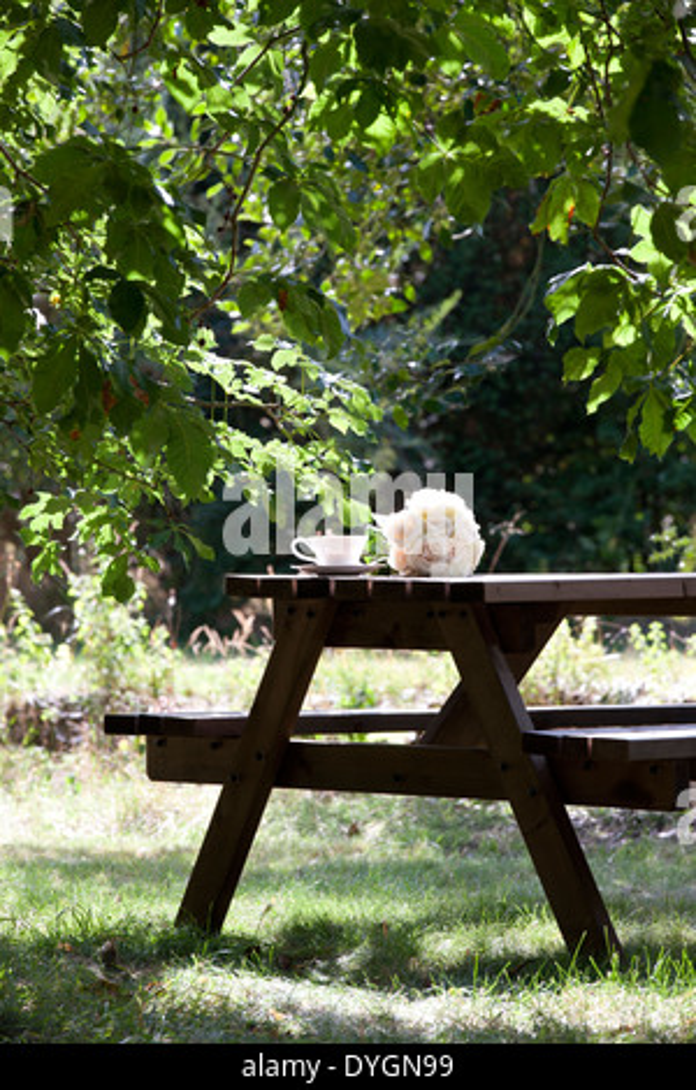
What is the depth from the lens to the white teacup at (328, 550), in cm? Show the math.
Edges: (290, 549), (365, 549)
True span across the line of sight ≈ 20.0 cm
Span in pixels = 365 - 290 = 75 px
Focal length ≈ 3100 px
Distance = focal length × true span / span in pixels = 3100 × 20.0 / 75 = 826.7 cm
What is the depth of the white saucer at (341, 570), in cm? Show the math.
Edges: (292, 568), (380, 567)
True span across the line of sight ≈ 23.6 cm
Span in pixels = √((380 - 292)² + (568 - 567)²) = 88 px
Distance = focal length × true span / span in pixels = 3100 × 23.6 / 88 = 831.4 cm
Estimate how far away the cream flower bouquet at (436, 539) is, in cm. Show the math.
Edges: (379, 530), (480, 531)
True span across the line of sight ≈ 27.0 cm
Span in pixels = √((480 - 379)² + (531 - 530)²) = 101 px
Distance = focal length × true span / span in pixels = 3100 × 27.0 / 101 = 828.7 cm
